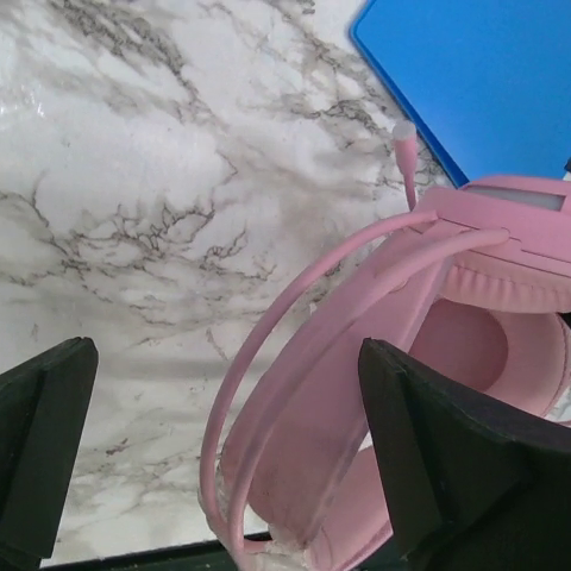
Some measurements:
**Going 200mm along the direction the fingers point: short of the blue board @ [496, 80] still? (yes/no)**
Yes

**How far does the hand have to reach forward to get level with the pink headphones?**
Close to 28mm.

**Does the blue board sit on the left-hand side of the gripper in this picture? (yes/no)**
No

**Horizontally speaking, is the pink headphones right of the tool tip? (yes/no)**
Yes

